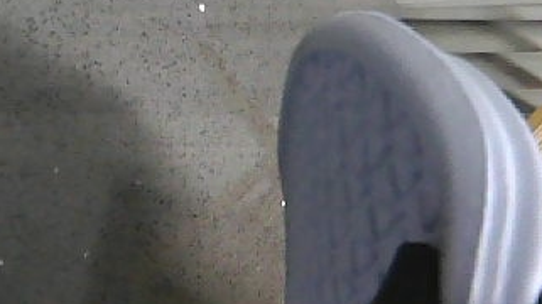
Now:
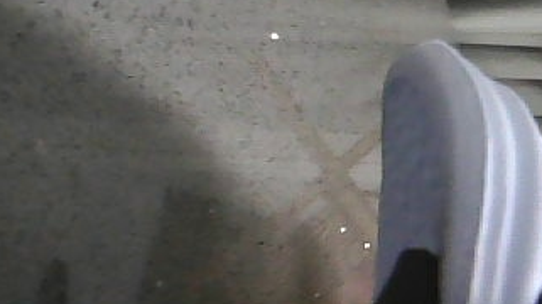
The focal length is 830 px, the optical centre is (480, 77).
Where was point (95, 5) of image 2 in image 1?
out of view
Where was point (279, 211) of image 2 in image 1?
[215, 185]
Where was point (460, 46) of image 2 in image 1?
[407, 22]
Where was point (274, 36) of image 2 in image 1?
[201, 7]
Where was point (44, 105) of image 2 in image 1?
out of view
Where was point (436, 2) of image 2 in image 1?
out of view
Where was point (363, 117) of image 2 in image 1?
hidden
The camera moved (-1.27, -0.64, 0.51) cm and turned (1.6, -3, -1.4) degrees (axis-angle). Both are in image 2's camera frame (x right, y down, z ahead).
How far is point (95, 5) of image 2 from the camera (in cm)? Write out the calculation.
In image 1: out of view, so can't triangulate
Depth by eye ≈ 29.0 cm
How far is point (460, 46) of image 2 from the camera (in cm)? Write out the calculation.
In image 1: (407, 22)
Lens distortion: small
With the camera's turn undone = (407, 22) rotated by (-1.6, 3, 1.4) degrees = (452, 44)
Shift in x = 452 − 460 = -8 px, too small to triangulate
Depth by eye ≈ 113.1 cm
